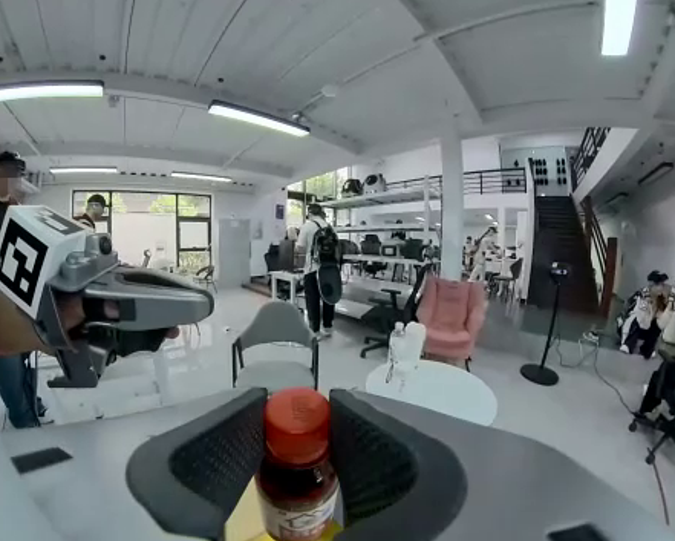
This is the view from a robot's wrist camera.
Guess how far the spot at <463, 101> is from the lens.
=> Around 202.9 cm.
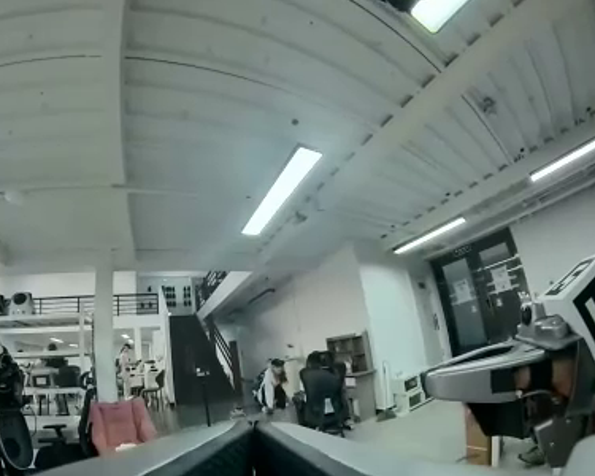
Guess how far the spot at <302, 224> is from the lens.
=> Around 308.9 cm.
